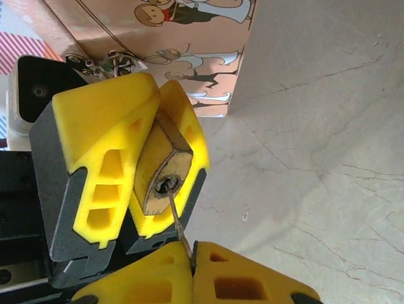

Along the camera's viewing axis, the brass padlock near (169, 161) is 3.9 inches out.
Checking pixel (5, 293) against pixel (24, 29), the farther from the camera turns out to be pixel (24, 29).
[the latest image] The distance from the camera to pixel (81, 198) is 4.0 inches.
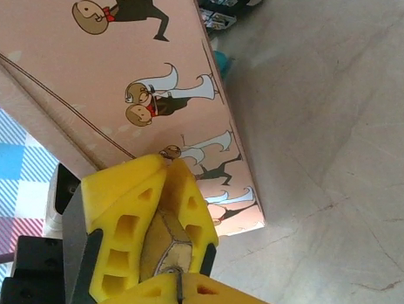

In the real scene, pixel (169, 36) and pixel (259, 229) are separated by 7.4 inches, point to point.
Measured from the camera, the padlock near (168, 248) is 4.8 inches away.
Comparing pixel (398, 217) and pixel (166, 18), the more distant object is pixel (398, 217).
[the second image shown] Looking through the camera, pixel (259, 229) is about 10.8 inches away.
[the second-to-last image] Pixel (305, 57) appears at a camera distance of 7.2 inches.
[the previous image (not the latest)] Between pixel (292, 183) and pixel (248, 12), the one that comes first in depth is pixel (248, 12).
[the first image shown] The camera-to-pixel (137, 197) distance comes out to 4.5 inches.
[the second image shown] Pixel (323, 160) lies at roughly 8.7 inches from the camera.
